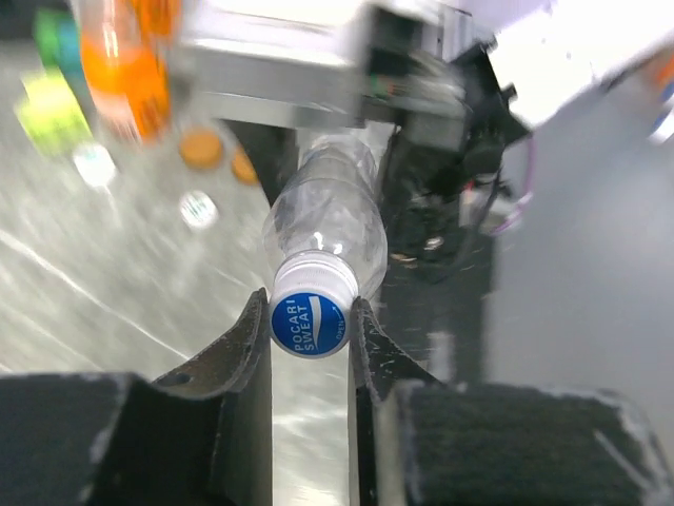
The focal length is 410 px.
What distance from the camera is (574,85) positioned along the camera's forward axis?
0.981 ft

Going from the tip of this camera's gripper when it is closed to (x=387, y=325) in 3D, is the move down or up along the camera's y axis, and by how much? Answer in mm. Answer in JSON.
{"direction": "down", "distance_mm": 47}

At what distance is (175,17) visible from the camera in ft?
1.393

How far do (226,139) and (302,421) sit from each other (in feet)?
1.345

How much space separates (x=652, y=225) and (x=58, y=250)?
25.90 inches

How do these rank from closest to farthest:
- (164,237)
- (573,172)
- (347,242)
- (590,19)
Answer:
(347,242)
(590,19)
(164,237)
(573,172)

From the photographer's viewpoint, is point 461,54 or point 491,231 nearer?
point 461,54

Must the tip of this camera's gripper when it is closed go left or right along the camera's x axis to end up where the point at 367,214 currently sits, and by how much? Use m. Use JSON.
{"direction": "right", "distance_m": 0.020}

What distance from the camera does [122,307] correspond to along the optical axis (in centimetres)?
33.5

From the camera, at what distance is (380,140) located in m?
0.461

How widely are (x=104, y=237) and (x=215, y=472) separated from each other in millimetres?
365

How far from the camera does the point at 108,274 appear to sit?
34.2 centimetres

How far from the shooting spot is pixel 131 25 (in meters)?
0.309

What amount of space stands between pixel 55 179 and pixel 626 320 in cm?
59.3

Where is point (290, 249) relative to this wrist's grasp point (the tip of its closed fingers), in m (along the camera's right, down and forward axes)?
(-0.012, -0.020, 0.011)

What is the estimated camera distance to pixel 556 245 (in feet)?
1.530

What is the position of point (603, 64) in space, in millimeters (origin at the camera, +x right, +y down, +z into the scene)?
(188, -133, 285)

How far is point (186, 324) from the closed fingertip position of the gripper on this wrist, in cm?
23.0

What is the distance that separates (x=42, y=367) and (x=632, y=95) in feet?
2.597

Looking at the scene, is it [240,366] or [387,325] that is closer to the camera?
[240,366]

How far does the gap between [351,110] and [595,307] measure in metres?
0.455

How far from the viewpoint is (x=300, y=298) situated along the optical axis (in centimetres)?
13.2

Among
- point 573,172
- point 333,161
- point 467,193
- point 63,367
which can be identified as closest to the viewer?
point 333,161

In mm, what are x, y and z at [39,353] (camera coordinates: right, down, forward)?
(-224, 74, 309)

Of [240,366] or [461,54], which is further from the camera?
[461,54]

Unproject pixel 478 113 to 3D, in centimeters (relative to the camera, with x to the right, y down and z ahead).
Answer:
(11.1, -11.0, 31.8)

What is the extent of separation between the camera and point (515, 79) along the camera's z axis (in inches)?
11.96
